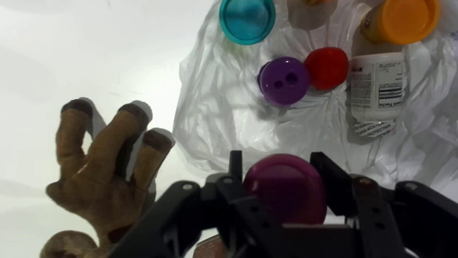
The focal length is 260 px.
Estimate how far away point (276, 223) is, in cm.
8.9
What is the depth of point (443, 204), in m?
0.105
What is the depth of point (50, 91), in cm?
30.8
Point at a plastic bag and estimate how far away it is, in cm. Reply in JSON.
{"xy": [226, 118], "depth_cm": 29.1}
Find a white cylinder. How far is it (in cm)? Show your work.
Location: (377, 69)
Edge pixels: (377, 54), (380, 135)
Size in pixels = √((380 − 377)² + (135 − 54)²) = 81 px
True size ≈ 8.1 cm
Distance from the camera = focal length × true size / size in pixels = 260 × 8.1 / 81 = 26.0 cm
